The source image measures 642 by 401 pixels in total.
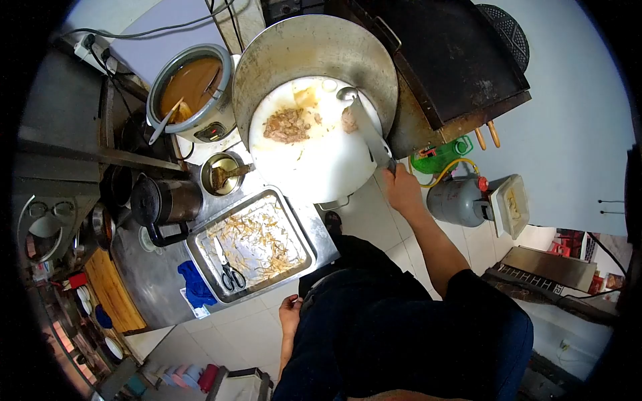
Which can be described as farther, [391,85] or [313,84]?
[313,84]

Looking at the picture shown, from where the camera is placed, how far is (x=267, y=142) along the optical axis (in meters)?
0.602

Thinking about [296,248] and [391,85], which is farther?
[296,248]

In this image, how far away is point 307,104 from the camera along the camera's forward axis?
61.1 cm

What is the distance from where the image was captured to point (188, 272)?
1.885ft

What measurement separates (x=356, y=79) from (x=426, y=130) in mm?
299

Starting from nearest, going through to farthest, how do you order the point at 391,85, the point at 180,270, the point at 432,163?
the point at 391,85 < the point at 180,270 < the point at 432,163

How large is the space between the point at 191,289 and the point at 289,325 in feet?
1.309

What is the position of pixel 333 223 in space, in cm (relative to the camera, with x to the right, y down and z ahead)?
(4.0, 19.6, 147.8)

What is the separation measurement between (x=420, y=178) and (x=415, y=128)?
119.5cm

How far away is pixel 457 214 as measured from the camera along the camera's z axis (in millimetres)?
1137

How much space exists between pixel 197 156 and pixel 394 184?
632mm

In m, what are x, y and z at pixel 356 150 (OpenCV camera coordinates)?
(0.088, -0.142, 0.624)

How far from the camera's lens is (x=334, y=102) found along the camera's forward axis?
0.614 m

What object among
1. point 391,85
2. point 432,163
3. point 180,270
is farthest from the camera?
point 432,163

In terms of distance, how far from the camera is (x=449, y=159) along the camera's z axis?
3.829 ft

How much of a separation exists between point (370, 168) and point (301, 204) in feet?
0.794

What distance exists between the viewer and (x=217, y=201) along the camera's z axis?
2.033ft

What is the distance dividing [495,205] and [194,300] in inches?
59.15

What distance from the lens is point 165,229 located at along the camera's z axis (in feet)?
2.037

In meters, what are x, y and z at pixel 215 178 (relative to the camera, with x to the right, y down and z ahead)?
(-0.376, -0.059, 0.612)

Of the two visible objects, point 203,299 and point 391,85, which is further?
point 203,299

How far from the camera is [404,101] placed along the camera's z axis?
1.507 feet
